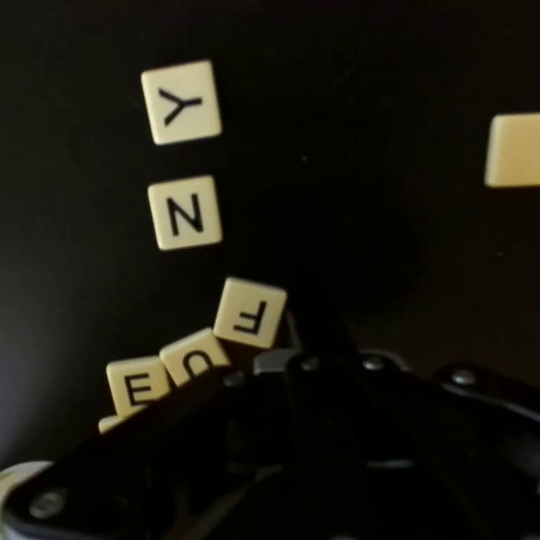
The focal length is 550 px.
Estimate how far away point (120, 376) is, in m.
0.17
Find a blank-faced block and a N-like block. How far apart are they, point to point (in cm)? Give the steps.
Blank-faced block: pixel (528, 151), depth: about 15.0 cm
N-like block: pixel (184, 214), depth: about 16.0 cm
Gap across the image: about 9.5 cm
Depth gap = 16.0 - 15.0 = 1.0 cm
Distance = sqrt(gap across the image^2 + depth gap^2) = sqrt(9.5^2 + 1.0^2) = 9.6 cm
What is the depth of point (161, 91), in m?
0.15
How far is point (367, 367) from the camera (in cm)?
12.7
